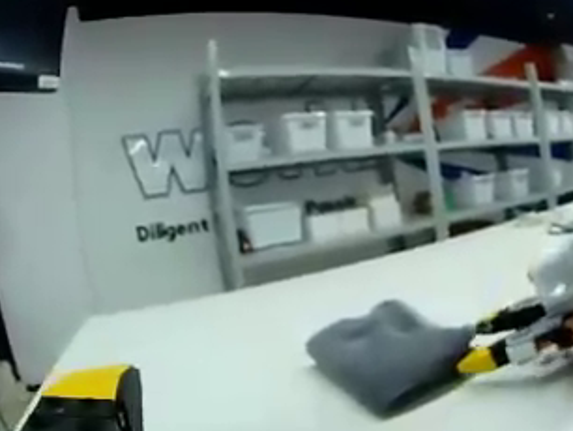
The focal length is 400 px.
- far object pixel (92,313) vs pixel (205,139): Pixel (205,139)
- closer to camera (pixel (190,105) vs pixel (514,229)): Pixel (514,229)
- depth to pixel (146,175): 2.7 m
